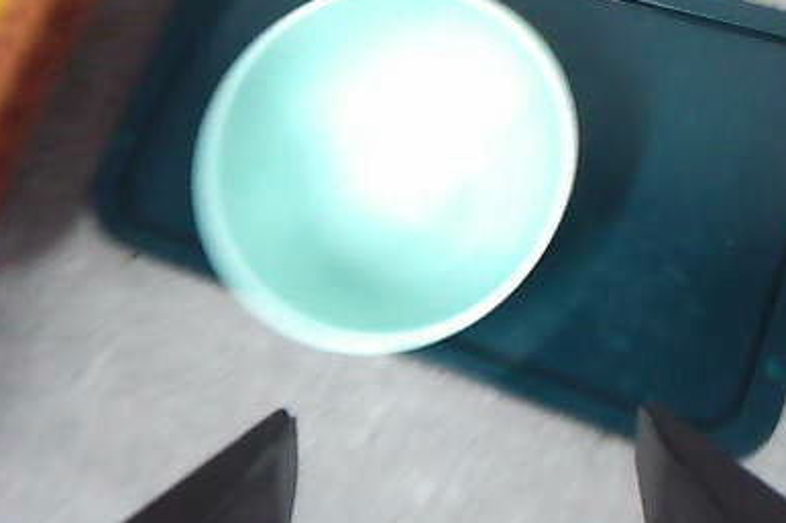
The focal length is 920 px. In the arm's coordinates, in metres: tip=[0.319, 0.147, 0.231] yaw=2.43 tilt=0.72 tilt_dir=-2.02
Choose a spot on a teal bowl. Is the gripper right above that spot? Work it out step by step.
Teal bowl: at (385, 159)
Where the gripper would land: (590, 491)
Offset right in the picture ≈ -0.071 m
Offset up in the picture ≈ 0.119 m
Picture right, in the arm's axes = (cos(yaw), sin(yaw)) = (cos(2.43), sin(2.43)) = (-0.757, 0.653)
Picture up, in the arm's axes = (-sin(yaw), cos(yaw)) = (-0.653, -0.757)
Move = offset right × picture right + offset up × picture up = -0.071 × (-0.757, 0.653) + 0.119 × (-0.653, -0.757) = (-0.024, -0.136) m
New position = tip + move = (0.319, 0.147) + (-0.024, -0.136) = (0.295, 0.011) m
Distance to move = √((-0.024)² + (-0.136)²) = 0.138 m
Lined up (within 0.02 m)? 0.138 ≥ 0.02, so no
